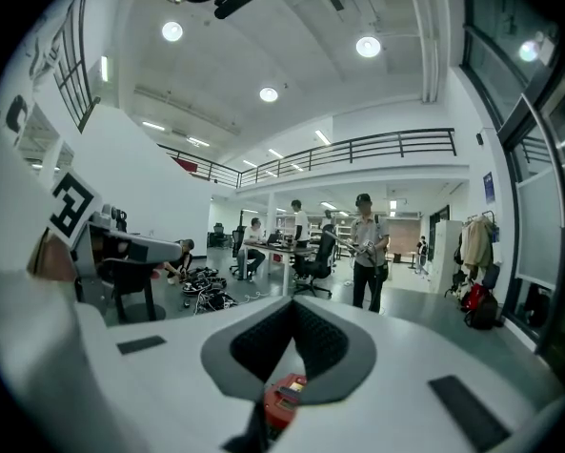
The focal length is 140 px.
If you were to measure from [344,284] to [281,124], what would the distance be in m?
5.874

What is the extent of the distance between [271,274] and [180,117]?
8.217 m

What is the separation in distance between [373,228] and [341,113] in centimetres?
438.6

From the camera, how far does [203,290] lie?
189.6 centimetres

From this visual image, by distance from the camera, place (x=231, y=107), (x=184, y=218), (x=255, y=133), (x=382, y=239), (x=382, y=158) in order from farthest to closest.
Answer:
(x=255, y=133) → (x=231, y=107) → (x=184, y=218) → (x=382, y=158) → (x=382, y=239)

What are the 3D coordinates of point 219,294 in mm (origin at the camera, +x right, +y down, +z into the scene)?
(-806, 857, 1665)

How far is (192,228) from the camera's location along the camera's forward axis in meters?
3.870

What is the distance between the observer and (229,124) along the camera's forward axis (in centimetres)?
591.5

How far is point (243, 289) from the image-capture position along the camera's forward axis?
2385 mm

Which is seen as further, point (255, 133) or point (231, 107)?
point (255, 133)

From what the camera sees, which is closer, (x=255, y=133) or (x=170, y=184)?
(x=170, y=184)

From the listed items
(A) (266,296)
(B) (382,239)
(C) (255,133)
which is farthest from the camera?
(C) (255,133)

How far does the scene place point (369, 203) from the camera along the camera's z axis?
146.3 centimetres

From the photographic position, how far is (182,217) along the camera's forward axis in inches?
141.08

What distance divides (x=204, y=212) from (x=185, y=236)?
0.968 m

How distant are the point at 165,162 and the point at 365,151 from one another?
526.4 cm

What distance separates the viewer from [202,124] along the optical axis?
5905mm

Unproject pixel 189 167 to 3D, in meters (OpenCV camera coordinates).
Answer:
(-3.772, -2.348, 5.019)

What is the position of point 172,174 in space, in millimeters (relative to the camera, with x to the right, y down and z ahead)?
(-2949, -1385, 3239)

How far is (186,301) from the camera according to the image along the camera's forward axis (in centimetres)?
162.9

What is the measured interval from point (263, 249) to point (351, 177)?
269.4 cm

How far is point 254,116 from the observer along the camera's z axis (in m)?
5.222
